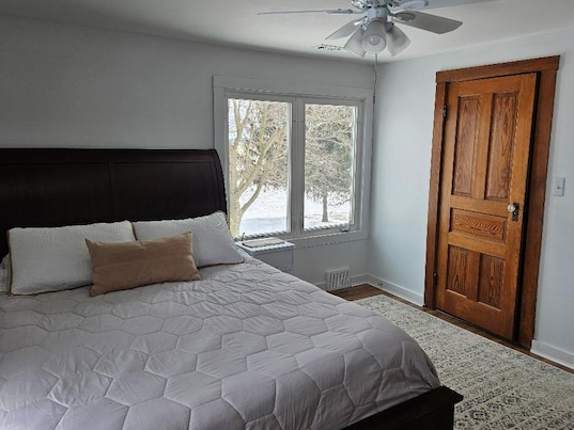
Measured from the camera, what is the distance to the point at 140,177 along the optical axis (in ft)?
10.7

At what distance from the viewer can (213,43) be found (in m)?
3.51

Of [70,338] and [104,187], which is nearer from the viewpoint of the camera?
[70,338]

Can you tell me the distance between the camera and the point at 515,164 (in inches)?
131

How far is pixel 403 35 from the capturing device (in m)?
2.08

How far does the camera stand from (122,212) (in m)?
3.18

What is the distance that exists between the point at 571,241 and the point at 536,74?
123 cm

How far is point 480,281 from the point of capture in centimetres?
371

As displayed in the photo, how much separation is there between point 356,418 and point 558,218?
2.36 metres

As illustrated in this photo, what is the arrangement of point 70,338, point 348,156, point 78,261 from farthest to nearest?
point 348,156 > point 78,261 > point 70,338

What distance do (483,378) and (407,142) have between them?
2.26 metres

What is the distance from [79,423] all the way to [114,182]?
210 centimetres

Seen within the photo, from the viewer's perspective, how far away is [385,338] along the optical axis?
1930mm

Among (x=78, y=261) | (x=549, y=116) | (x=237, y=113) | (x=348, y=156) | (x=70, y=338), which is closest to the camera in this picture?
(x=70, y=338)

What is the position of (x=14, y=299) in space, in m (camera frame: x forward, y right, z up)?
(2.32, -1.41, -0.44)

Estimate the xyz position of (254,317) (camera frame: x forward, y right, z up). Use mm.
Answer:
(2121, -153, -491)

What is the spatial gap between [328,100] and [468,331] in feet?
8.07

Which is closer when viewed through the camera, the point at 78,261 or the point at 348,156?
the point at 78,261

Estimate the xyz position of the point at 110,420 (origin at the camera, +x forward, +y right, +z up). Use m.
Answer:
(1.35, -0.53, -0.62)

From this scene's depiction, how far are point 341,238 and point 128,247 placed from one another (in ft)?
8.21

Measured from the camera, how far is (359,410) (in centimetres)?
169

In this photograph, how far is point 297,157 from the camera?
4207 millimetres

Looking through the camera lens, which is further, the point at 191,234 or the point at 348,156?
the point at 348,156
